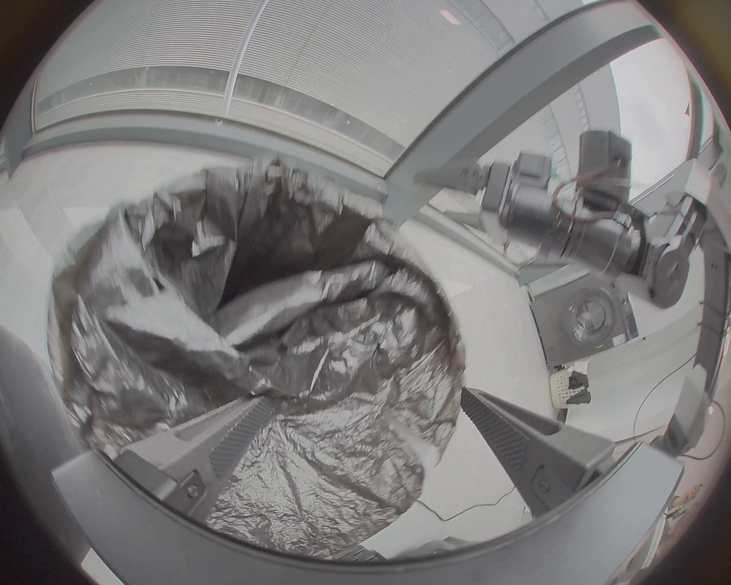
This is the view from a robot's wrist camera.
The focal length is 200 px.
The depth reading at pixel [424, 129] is 45.1 cm.
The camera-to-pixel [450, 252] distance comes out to 78.7 cm.
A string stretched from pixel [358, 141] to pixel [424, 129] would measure 19.4 cm.
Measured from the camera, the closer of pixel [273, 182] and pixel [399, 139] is pixel [273, 182].
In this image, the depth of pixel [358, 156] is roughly 52.2 cm.
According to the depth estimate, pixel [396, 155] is 52.9 cm from the camera.
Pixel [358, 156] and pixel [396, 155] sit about 11.5 cm from each other.
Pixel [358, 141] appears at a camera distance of 48.1 cm.
